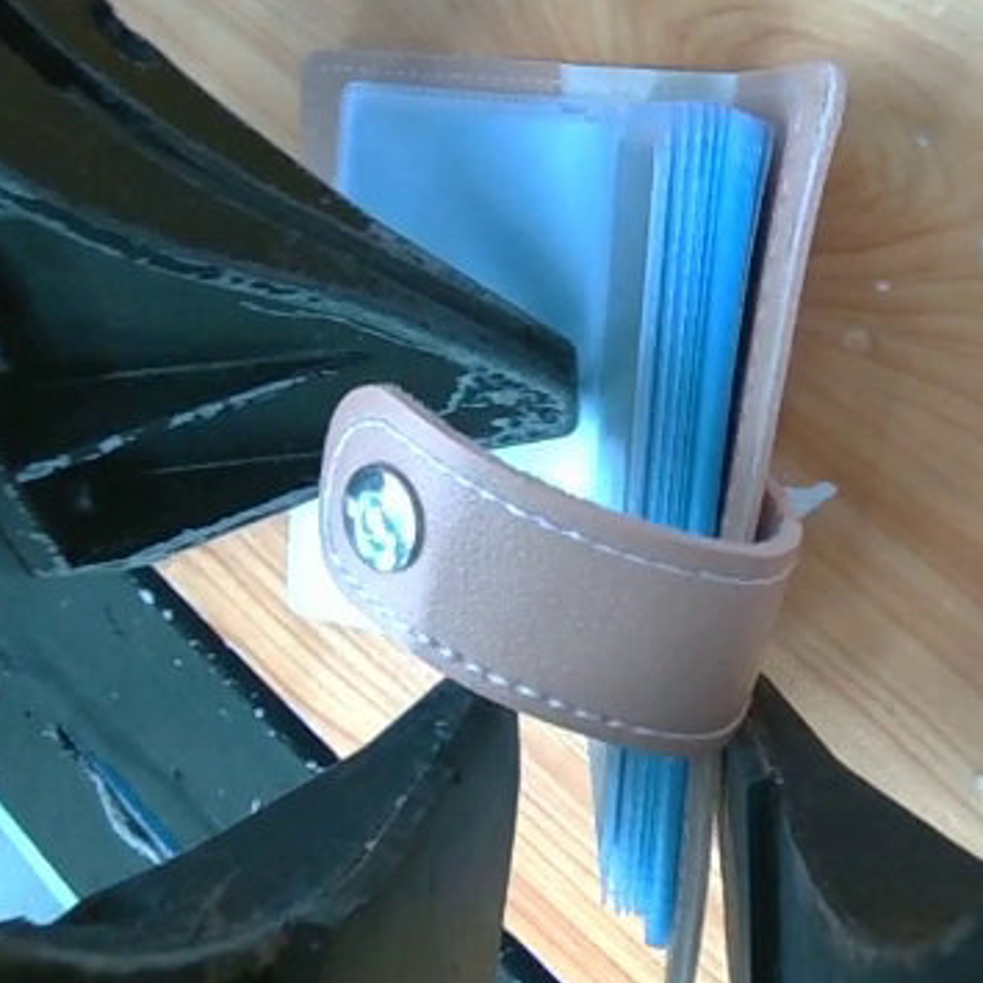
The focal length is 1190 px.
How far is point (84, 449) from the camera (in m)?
0.157
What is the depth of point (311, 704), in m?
0.265
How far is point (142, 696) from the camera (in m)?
0.307
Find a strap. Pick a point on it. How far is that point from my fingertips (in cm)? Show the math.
Where the fingertips would meet: pixel (613, 683), depth ≈ 14.9 cm
Strap: pixel (571, 607), depth ≈ 11.1 cm
Ahead = object depth - fingertip depth = 11.1 - 14.9 = -3.8 cm
Right of the fingertips ≈ -0.2 cm
Down from the fingertips ≈ -1.2 cm
Straight-line distance = sqrt(ahead^2 + right^2 + down^2) = sqrt((-3.8)^2 + (-0.2)^2 + (-1.2)^2) = 4.0 cm
